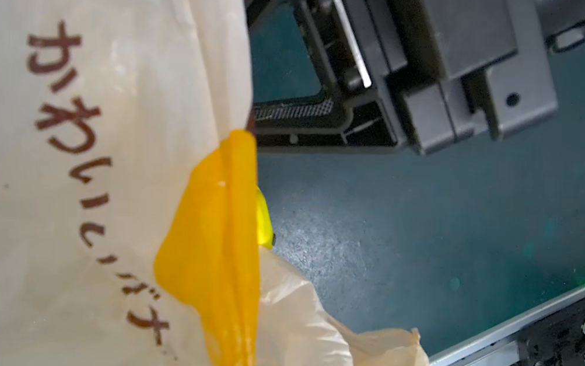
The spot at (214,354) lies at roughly 6.0 centimeters from the camera.
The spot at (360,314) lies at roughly 33.5 centimeters from the camera.
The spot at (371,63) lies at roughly 11.1 centimeters from the camera.
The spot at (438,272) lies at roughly 36.2 centimeters from the camera.
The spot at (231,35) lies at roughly 7.0 centimeters from the camera.
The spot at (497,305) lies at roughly 39.3 centimeters from the camera.
